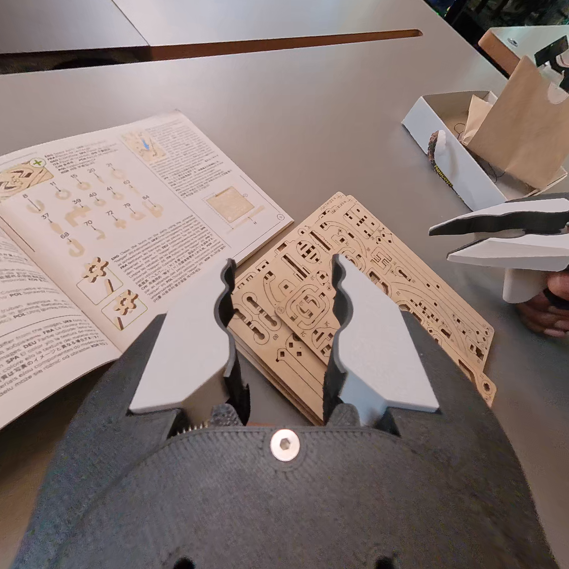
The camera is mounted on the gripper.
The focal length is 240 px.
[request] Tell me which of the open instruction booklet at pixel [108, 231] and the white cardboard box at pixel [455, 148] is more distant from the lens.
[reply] The white cardboard box.
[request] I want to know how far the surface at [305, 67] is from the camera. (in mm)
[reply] 298 millimeters.
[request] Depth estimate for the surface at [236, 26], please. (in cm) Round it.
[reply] 28 centimeters.
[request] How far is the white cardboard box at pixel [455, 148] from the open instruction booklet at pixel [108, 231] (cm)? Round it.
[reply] 35 centimeters.
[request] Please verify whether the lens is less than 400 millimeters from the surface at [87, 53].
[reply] Yes.
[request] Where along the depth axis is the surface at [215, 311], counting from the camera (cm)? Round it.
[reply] 9 centimeters.
